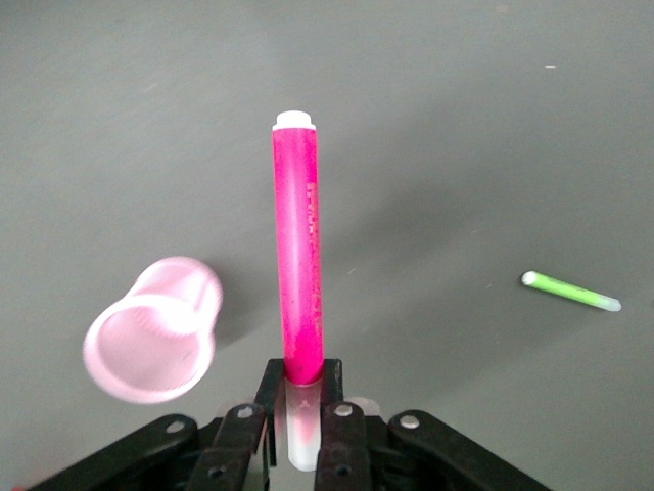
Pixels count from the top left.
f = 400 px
> In the real world, how long is the pink cup?
[a] 68 millimeters
[b] 256 millimeters
[c] 132 millimeters
c
> I need the width of the pink cup.
[a] 43 millimeters
[b] 61 millimeters
[c] 86 millimeters
[d] 122 millimeters
c
> How big is the pink marker along its longest side?
[a] 198 millimeters
[b] 138 millimeters
[c] 97 millimeters
[d] 283 millimeters
c
> width of the pink marker? Give it in mm.
14 millimeters
> Which is nearest the camera out of the pink marker and the pink cup?
[a] the pink marker
[b] the pink cup
a
> Distance between the pink marker seen at (293, 132) and the pink cup seen at (148, 347) please
[a] 596 millimeters
[b] 306 millimeters
b
